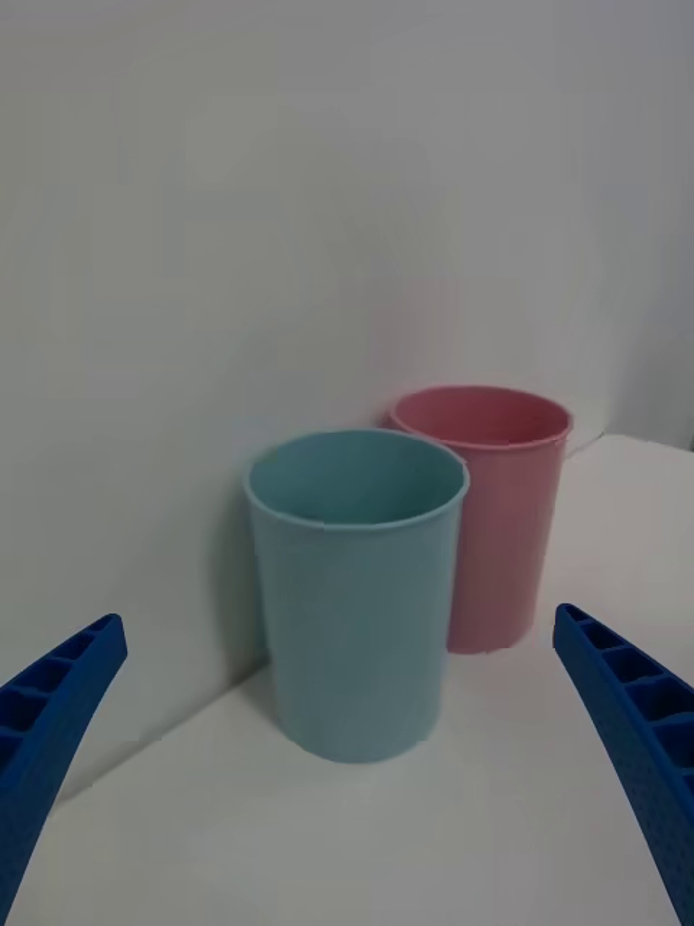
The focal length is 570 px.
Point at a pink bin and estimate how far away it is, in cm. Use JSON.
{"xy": [498, 507], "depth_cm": 48.0}
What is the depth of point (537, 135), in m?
0.61
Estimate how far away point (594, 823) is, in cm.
39.2
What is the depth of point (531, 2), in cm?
54.8
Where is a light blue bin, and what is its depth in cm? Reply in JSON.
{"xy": [360, 606], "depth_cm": 38.2}
